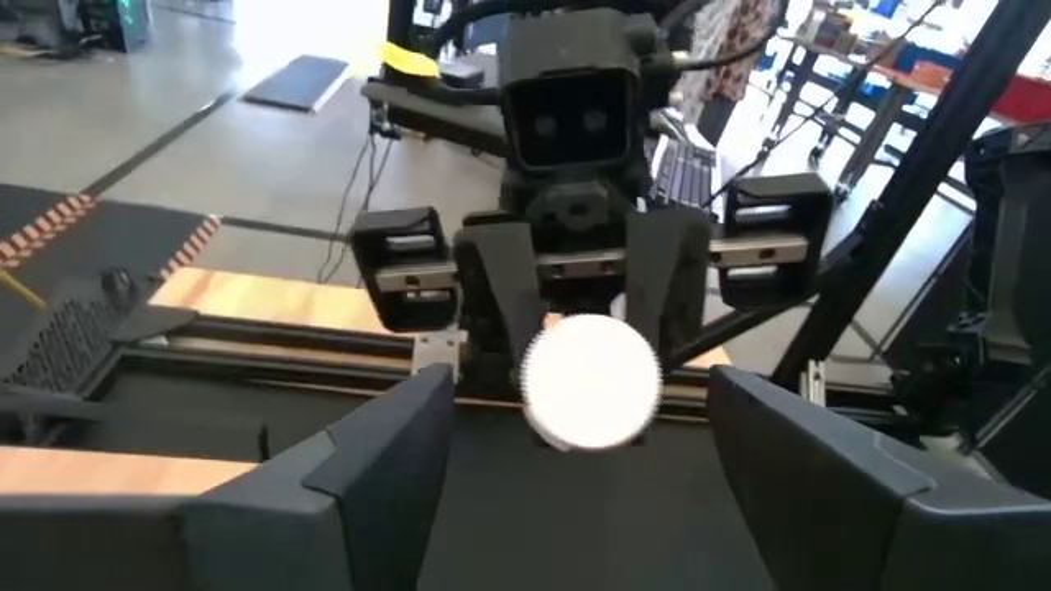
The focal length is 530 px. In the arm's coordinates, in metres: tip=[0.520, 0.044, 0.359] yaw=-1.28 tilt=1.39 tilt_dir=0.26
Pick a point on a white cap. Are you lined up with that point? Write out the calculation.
White cap: pixel (588, 366)
Going straight down, the gripper lands at: (578, 393)
Offset right in the image ≈ -0.001 m
Offset up in the image ≈ -0.008 m (measured parallel to the ground, though from here the point appears above the landing spot)
Image right, in the arm's axes = (cos(yaw), sin(yaw)) = (cos(-1.28), sin(-1.28)) = (0.287, -0.958)
Image up, in the arm's axes = (-sin(yaw), cos(yaw)) = (0.958, 0.287)
Move = offset right * image right + offset up * image up = -0.001 * (0.287, -0.958) + (-0.008) * (0.958, 0.287) = (-0.008, -0.001) m
New position = tip + move = (0.520, 0.044) + (-0.008, -0.001) = (0.512, 0.043) m
Distance to move = sqrt((-0.008)^2 + (-0.001)^2) = 0.008 m
Lined up (within 0.02 m)? 0.008 < 0.02, so yes
